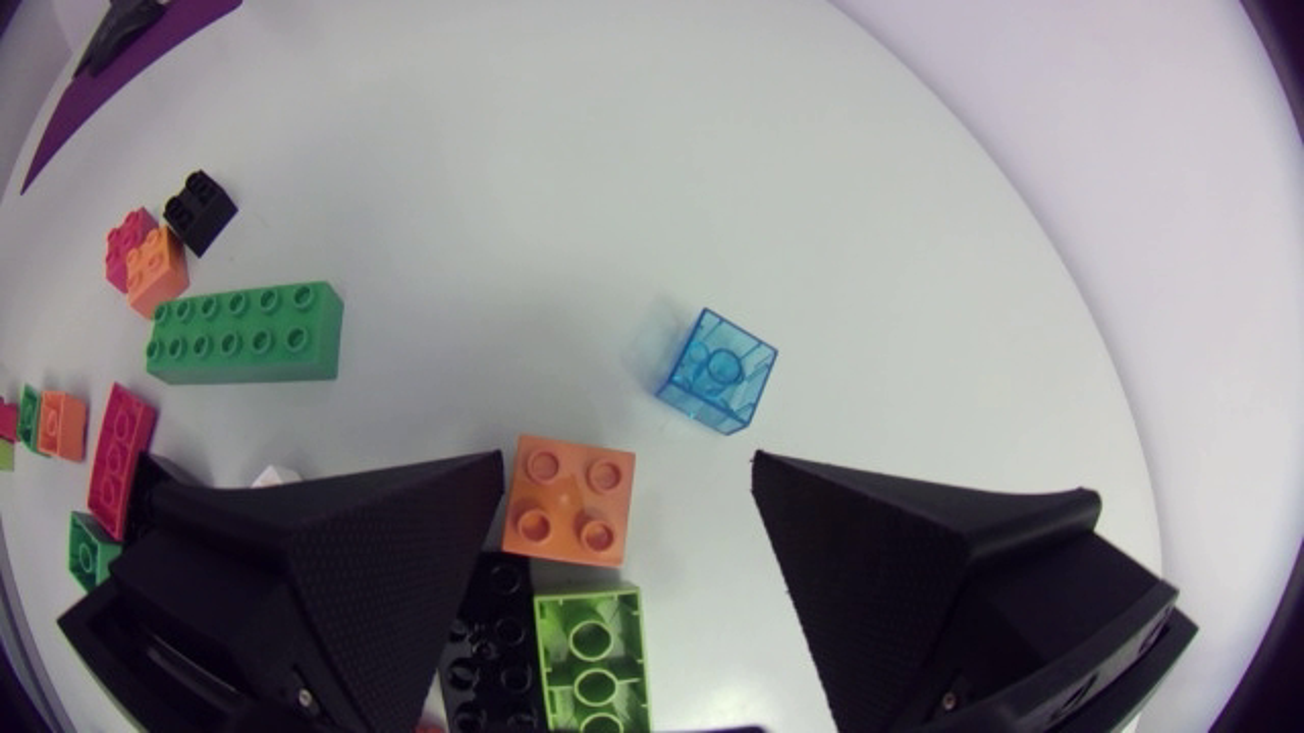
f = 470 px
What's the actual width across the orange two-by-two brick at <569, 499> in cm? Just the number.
3.1
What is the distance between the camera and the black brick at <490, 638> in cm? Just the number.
10.9
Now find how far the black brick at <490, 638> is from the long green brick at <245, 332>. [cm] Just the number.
13.3
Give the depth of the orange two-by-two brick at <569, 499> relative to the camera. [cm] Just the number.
11.2
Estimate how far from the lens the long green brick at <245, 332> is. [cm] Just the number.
12.4
